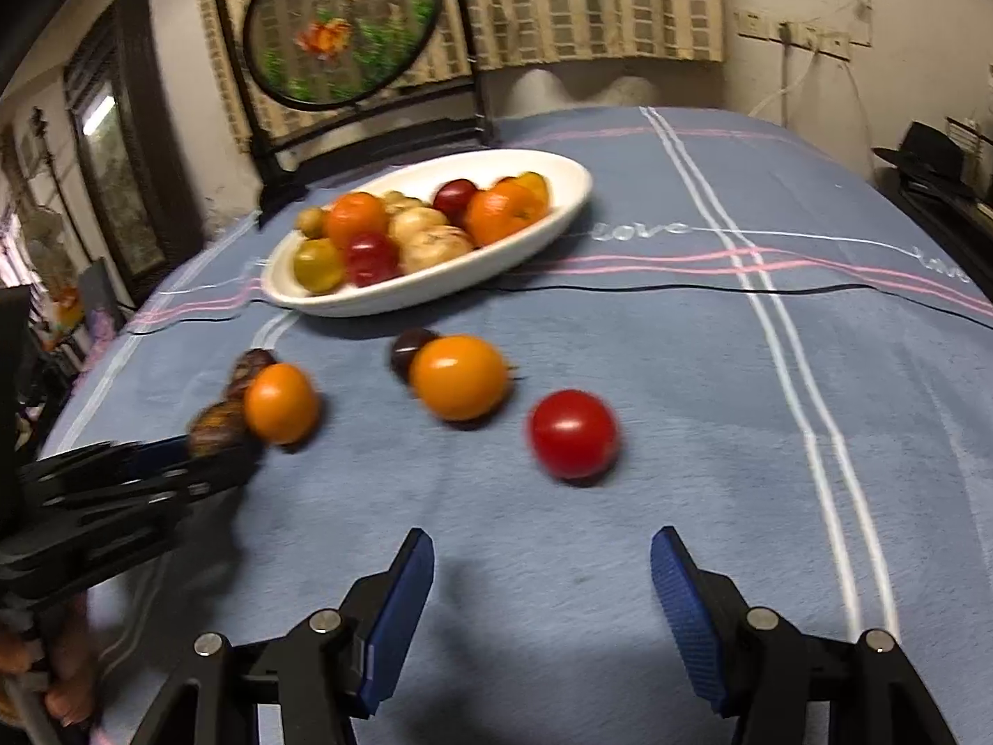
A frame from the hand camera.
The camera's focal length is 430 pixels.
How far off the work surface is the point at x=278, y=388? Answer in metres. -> It's 0.03 m up.
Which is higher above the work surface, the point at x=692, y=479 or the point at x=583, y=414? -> The point at x=583, y=414 is higher.
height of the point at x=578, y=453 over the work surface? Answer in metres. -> Its height is 0.02 m.
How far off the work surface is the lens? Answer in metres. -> It's 0.13 m up.
